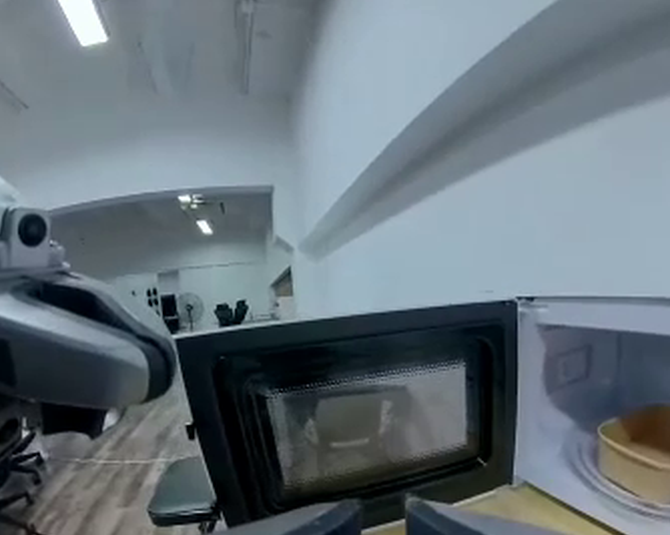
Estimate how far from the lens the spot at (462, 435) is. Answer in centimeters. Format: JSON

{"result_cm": 29.1}

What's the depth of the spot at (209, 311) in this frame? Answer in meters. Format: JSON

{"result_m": 4.872}

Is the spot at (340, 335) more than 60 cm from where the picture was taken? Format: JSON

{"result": false}

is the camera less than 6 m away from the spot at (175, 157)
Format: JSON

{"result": true}

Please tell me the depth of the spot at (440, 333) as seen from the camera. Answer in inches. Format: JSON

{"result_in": 11.2}

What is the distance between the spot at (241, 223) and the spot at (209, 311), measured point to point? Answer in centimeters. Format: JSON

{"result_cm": 152.5}

